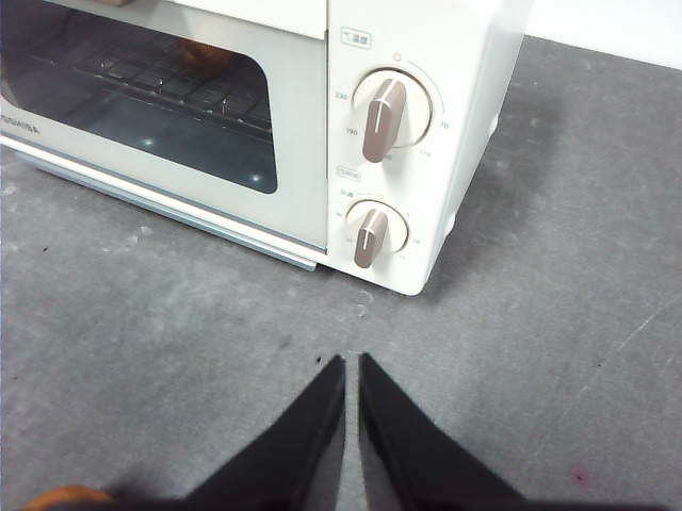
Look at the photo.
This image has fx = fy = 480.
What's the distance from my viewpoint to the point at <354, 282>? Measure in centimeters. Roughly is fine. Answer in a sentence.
The range from the camera to the point at <354, 282> is 34 cm.
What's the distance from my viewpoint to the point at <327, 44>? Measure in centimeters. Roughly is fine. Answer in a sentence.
The range from the camera to the point at <327, 44> is 20 cm.
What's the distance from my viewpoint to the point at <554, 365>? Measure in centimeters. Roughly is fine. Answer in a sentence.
The range from the camera to the point at <554, 365> is 30 cm.
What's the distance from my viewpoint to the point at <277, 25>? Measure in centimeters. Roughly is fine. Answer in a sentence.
The range from the camera to the point at <277, 25> is 21 cm.
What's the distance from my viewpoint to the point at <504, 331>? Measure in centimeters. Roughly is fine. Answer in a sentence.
The range from the camera to the point at <504, 331> is 32 cm.
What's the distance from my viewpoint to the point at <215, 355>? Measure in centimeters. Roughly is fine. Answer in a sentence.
The range from the camera to the point at <215, 355> is 30 cm.
